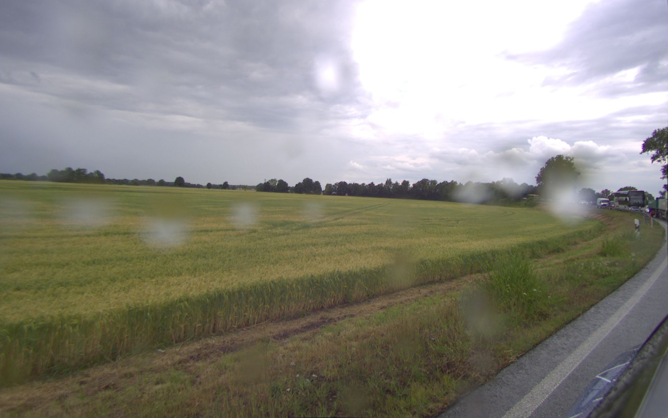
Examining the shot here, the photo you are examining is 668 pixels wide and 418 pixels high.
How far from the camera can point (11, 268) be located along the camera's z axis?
8155mm

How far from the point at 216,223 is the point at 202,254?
12.4 meters

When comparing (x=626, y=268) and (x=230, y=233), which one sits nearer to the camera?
(x=626, y=268)

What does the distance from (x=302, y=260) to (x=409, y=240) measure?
776cm

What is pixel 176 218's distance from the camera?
82.0 feet

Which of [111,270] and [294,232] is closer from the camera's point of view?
[111,270]

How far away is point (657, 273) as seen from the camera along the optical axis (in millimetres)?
7677

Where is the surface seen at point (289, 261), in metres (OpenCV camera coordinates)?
(-1.13, 1.57, 9.94)

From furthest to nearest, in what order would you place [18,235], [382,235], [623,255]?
1. [382,235]
2. [18,235]
3. [623,255]

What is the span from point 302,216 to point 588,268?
85.6 ft

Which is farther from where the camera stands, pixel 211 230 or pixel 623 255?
pixel 211 230

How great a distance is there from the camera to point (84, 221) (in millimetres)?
20861

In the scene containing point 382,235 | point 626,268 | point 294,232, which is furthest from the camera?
point 294,232

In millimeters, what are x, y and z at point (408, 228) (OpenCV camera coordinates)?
(5431, 1520, 23586)

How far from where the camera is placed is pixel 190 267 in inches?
342

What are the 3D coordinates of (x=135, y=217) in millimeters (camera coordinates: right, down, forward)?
(-13811, 846, 24631)

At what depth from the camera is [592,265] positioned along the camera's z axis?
8.37 m

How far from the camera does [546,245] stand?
16922 mm

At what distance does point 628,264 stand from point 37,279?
13459 mm

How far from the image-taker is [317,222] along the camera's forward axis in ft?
86.3

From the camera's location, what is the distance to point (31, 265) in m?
8.33

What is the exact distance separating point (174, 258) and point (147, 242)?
3487mm

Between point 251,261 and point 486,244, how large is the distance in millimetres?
9985
